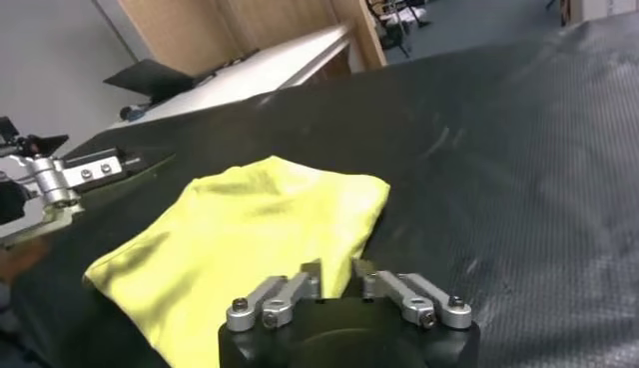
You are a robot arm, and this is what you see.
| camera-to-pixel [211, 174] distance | 21.1 inches |
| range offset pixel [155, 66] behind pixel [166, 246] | 42.5 inches |
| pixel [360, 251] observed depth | 9.9 inches |
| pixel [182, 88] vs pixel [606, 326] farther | pixel [182, 88] |
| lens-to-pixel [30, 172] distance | 6.7 inches |
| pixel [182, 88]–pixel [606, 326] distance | 67.4 inches |
